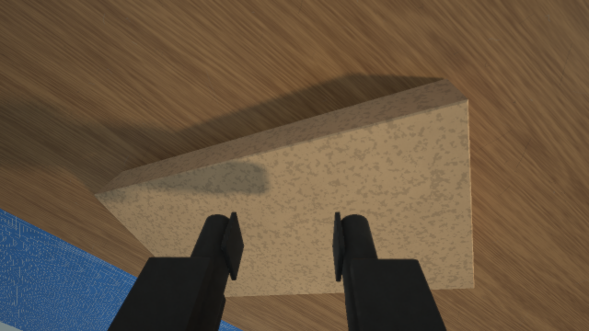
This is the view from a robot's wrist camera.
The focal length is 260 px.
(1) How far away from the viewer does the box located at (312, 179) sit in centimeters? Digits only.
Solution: 14.6
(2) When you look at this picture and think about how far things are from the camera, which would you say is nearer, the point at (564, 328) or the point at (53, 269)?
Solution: point at (564, 328)
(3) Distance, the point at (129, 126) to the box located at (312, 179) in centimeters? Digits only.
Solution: 14.2
